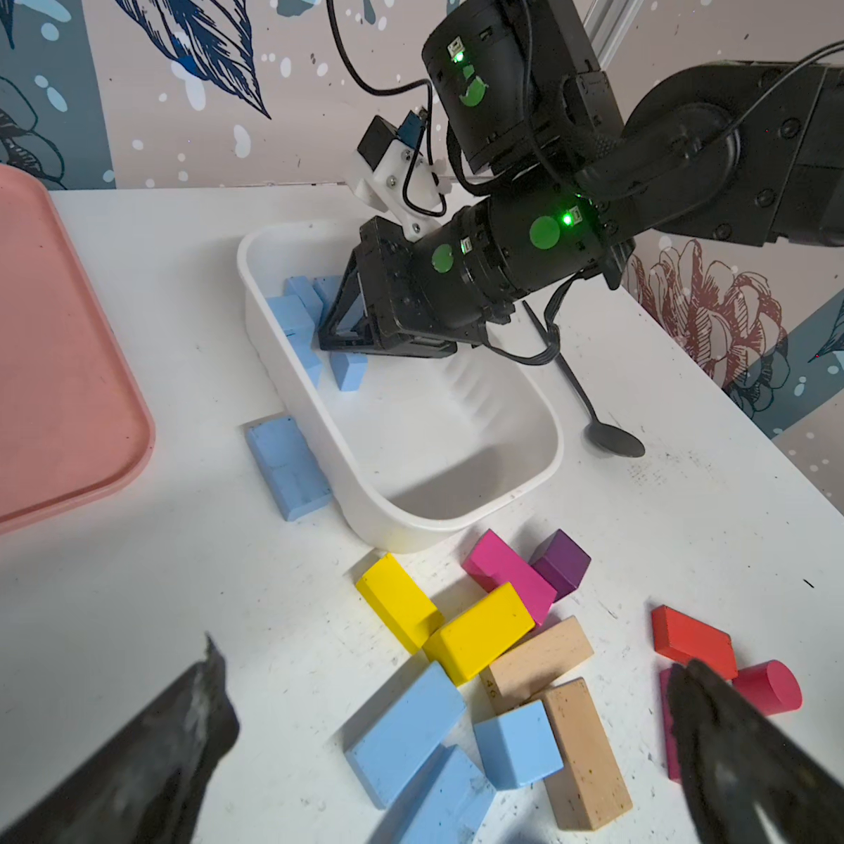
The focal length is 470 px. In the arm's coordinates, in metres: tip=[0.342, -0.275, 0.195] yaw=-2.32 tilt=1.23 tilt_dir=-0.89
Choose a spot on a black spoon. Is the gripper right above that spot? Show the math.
Black spoon: pixel (614, 439)
Where the gripper would land: (295, 787)
Error right in the picture ≈ 0.234 m
Error up in the picture ≈ 0.249 m
Picture right, in the arm's axes = (cos(yaw), sin(yaw)) = (cos(-2.32), sin(-2.32)) = (-0.681, -0.732)
Picture up, in the arm's axes = (-sin(yaw), cos(yaw)) = (0.732, -0.681)
Move = error right × picture right + error up × picture up = 0.234 × (-0.681, -0.732) + 0.249 × (0.732, -0.681) = (0.023, -0.341) m
Target = tip + move = (0.342, -0.275) + (0.023, -0.341) = (0.365, -0.616) m
Distance to move = √(0.023² + (-0.341)²) = 0.342 m
Lined up (within 0.02 m)? 0.342 ≥ 0.02, so no
